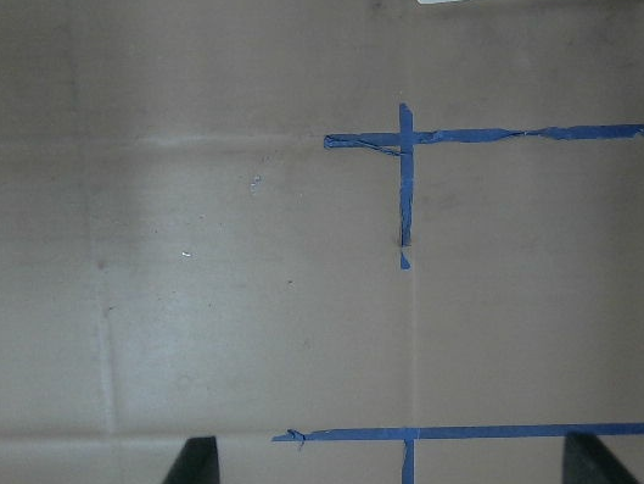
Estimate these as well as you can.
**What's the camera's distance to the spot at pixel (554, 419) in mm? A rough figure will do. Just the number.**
461

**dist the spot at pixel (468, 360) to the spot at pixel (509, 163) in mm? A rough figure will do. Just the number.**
162

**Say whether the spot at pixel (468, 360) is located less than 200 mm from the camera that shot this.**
no

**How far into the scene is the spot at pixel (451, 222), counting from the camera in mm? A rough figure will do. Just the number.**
442

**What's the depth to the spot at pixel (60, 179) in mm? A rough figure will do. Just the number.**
453

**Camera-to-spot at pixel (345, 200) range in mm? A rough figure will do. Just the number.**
444

